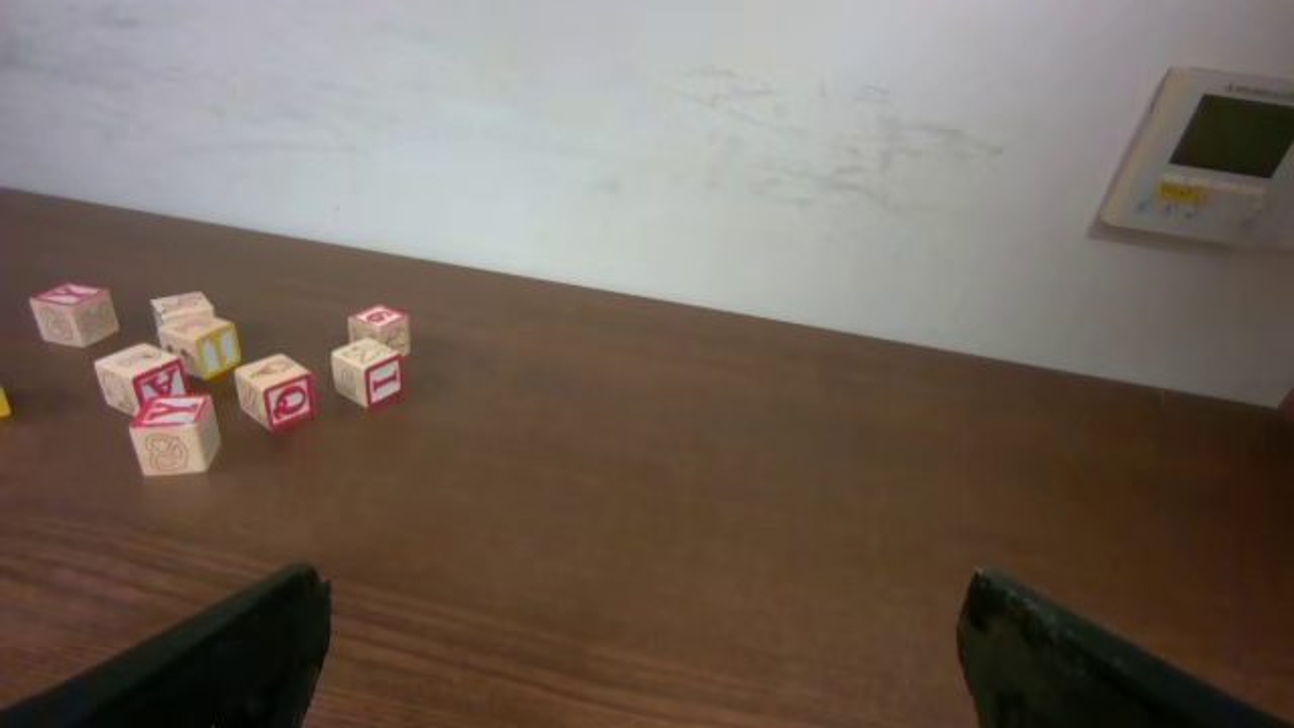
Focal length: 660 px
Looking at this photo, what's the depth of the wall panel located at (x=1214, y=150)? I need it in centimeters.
Roughly 51.7 centimeters.
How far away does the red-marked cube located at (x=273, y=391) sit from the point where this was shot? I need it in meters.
Maybe 0.374 meters.
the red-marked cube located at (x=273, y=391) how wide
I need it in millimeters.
Looks like 44 millimeters.
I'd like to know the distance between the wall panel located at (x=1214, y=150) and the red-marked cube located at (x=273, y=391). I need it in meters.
Roughly 0.706 meters in a straight line.
